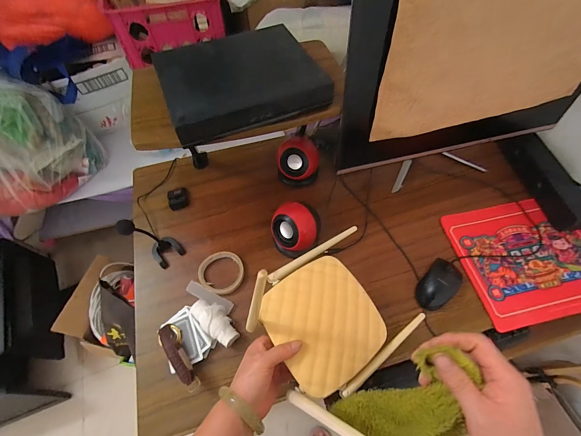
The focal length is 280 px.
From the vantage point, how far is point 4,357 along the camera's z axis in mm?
1003

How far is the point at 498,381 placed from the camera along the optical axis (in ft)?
0.776

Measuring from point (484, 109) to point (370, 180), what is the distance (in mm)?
262

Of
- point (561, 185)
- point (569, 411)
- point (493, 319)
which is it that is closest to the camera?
point (493, 319)

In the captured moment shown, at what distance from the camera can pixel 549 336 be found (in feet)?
1.912

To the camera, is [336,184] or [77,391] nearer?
[336,184]

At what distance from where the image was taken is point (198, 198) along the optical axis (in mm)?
674

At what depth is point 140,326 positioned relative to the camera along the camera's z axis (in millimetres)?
540

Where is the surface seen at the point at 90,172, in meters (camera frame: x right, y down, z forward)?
(-0.671, -0.153, 0.929)

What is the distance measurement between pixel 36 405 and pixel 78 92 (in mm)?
1205

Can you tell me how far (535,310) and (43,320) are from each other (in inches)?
62.06

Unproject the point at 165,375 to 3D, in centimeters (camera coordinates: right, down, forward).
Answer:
(-21.7, 27.3, 48.2)

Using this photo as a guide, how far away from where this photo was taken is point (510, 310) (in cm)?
53.8

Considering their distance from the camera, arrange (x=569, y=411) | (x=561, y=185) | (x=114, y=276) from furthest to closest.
(x=114, y=276) → (x=569, y=411) → (x=561, y=185)

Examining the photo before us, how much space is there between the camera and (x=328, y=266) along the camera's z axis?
46.0 centimetres

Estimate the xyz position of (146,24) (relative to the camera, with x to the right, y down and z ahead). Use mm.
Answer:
(-404, -544, 780)

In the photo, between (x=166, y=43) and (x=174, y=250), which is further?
(x=166, y=43)

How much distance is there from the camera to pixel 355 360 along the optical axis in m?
0.405

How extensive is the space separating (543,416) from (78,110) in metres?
1.690

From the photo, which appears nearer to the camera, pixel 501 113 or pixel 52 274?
pixel 501 113

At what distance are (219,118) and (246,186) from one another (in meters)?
0.272

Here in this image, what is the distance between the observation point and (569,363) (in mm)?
756

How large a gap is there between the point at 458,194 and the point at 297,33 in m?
0.607
